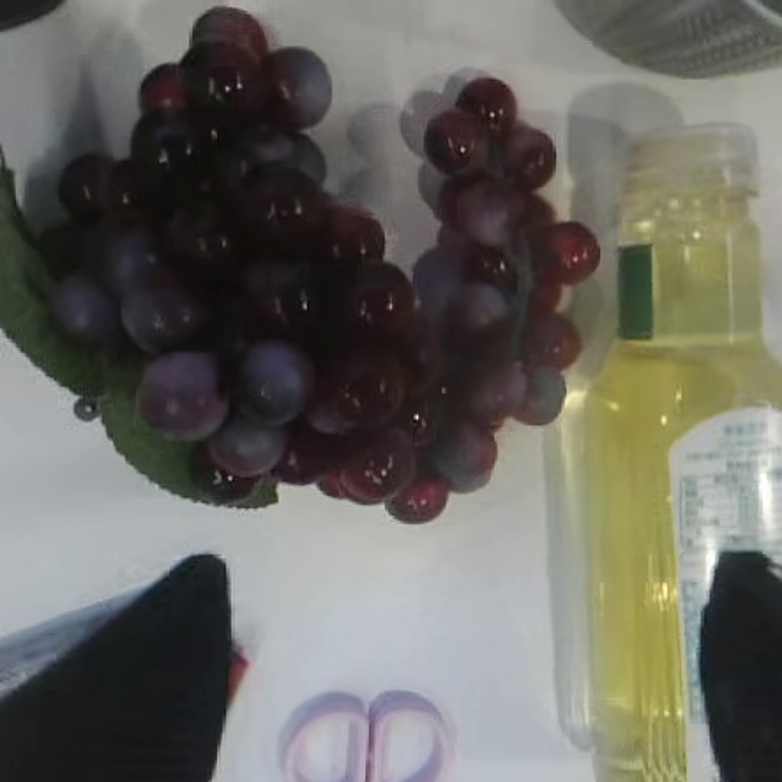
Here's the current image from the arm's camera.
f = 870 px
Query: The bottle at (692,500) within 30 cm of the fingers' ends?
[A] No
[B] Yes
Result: B
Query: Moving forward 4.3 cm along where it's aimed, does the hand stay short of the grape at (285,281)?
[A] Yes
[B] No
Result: A
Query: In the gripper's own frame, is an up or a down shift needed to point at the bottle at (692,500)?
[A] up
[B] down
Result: B
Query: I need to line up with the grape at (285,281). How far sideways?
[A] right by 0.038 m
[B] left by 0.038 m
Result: B
